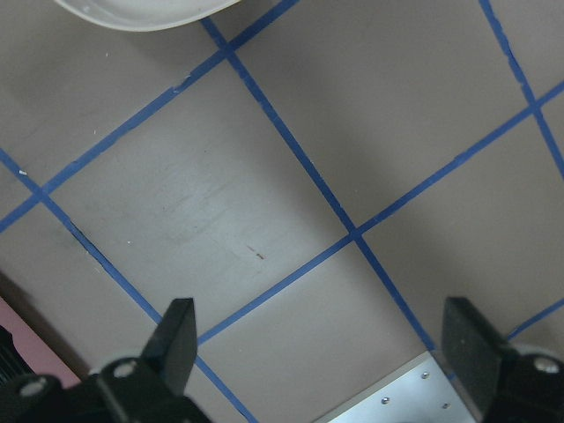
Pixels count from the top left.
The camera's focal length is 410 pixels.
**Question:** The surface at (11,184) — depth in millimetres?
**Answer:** about 409 mm

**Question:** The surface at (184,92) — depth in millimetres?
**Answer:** about 404 mm

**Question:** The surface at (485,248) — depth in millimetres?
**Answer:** about 495 mm

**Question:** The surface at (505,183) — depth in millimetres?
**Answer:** about 475 mm

